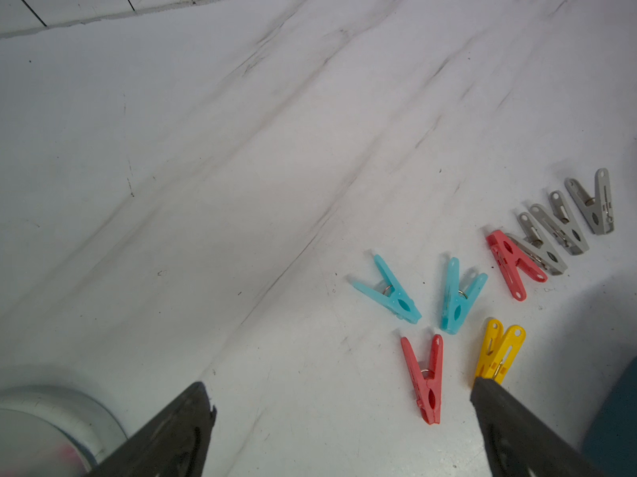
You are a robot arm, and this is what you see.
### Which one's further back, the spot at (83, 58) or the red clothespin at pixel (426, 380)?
The spot at (83, 58).

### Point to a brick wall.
I can't answer that: there isn't a brick wall in the photo.

